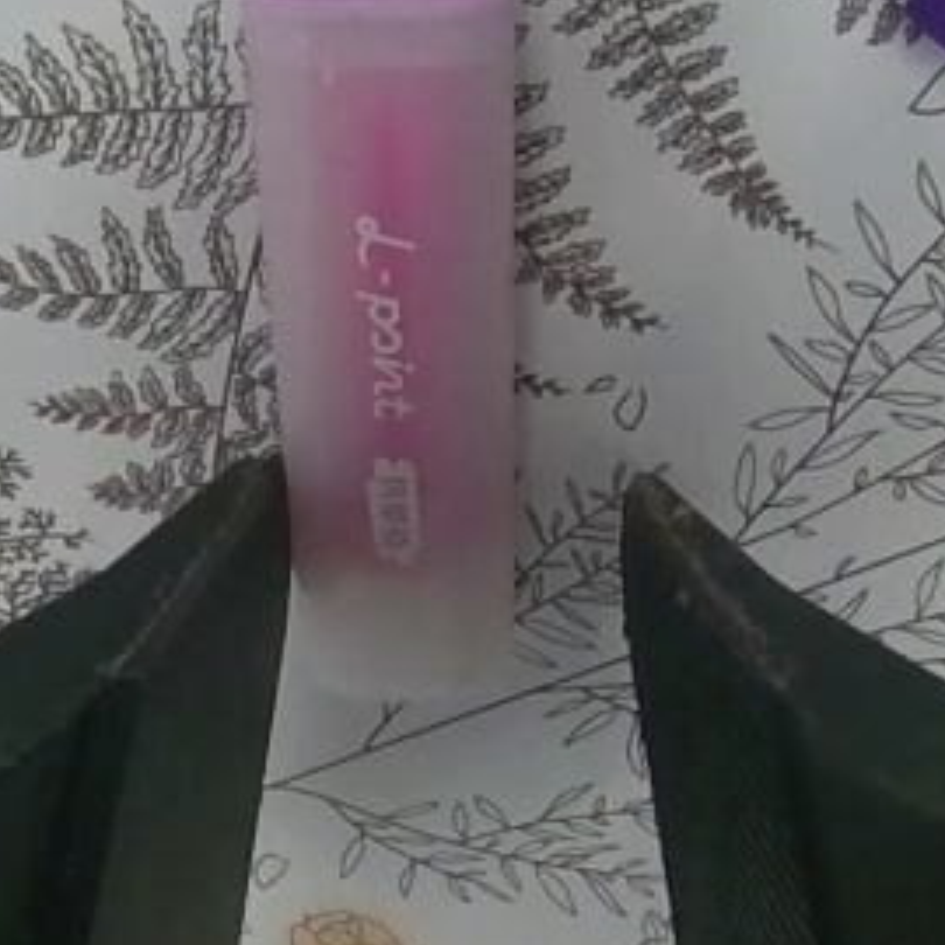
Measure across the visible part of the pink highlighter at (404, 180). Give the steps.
True span ≈ 2.3 cm
Opposite edges: (260, 180), (512, 180)
Apparent span = 512 - 260 = 252 px
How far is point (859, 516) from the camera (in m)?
0.151
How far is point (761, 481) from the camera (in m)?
0.150
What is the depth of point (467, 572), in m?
0.144
